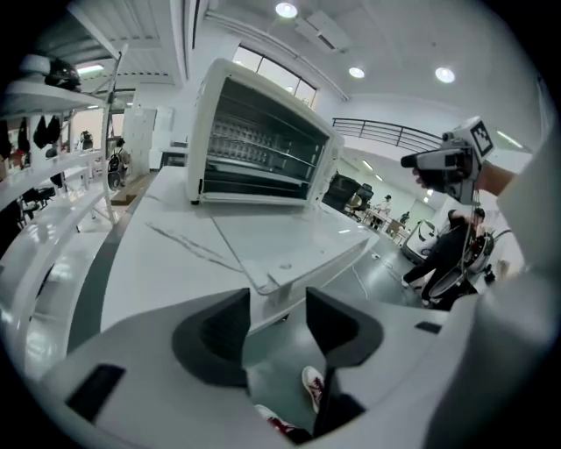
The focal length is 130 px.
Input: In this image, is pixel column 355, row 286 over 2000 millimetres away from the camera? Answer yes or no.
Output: No
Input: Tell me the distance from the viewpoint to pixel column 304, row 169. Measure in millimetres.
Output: The depth is 416 millimetres.
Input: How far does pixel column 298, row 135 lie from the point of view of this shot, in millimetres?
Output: About 380 millimetres from the camera.
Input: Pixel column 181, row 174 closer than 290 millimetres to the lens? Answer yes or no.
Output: No
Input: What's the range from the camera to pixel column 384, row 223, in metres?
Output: Around 3.957 metres.
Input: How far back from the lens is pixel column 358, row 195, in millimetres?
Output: About 3426 millimetres.
